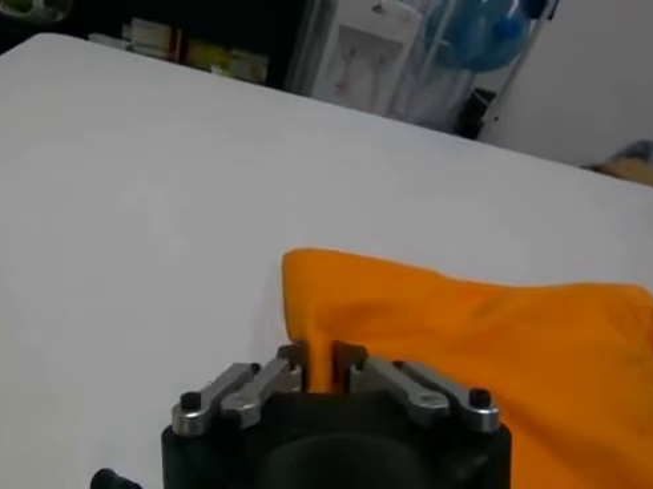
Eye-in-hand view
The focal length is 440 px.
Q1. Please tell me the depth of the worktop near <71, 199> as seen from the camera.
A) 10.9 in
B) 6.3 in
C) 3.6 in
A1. A)

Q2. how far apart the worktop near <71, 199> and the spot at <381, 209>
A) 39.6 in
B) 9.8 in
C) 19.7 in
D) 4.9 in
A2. B)

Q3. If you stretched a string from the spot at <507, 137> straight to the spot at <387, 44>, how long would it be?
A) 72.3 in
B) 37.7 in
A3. B)

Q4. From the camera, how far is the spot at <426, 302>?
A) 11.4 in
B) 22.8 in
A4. A)

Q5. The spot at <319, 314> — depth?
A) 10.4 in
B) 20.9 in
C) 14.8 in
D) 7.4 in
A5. A)

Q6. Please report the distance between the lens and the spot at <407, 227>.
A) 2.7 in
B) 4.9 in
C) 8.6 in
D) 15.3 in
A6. D)

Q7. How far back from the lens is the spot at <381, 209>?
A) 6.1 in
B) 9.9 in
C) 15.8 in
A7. C)

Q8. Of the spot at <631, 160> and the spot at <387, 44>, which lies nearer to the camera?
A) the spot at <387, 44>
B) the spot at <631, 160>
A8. A)

